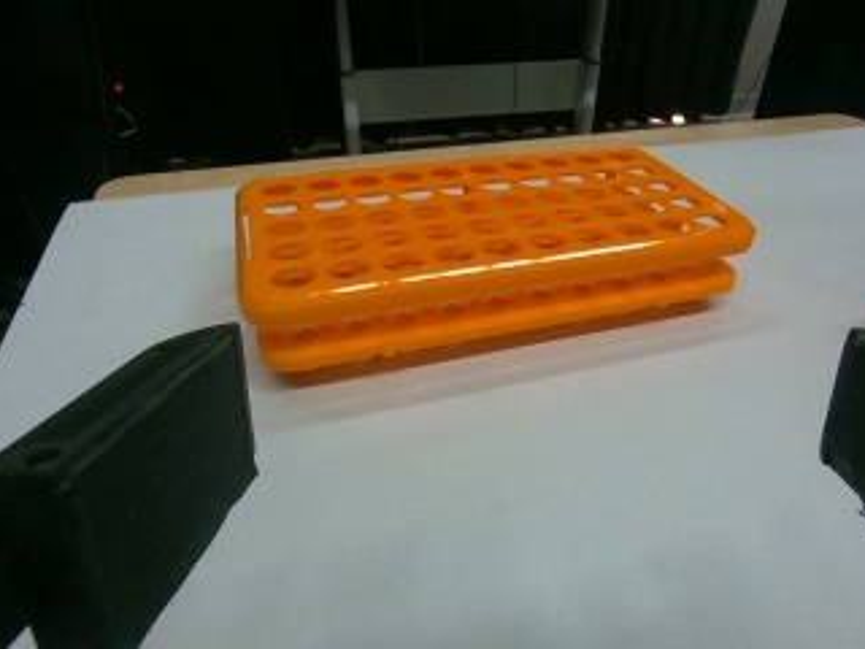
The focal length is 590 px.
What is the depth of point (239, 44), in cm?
152.9
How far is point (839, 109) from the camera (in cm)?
141.5
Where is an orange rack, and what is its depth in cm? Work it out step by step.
Pixel: (412, 258)
Opposite edges: (239, 280), (750, 223)
Span in pixels = sqrt((750 - 239)^2 + (280 - 223)^2) = 514 px
Physical span: about 24.1 cm
Distance from the camera = focal length * physical span / span in pixels = 590 * 24.1 / 514 = 27.7 cm
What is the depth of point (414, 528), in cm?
20.2
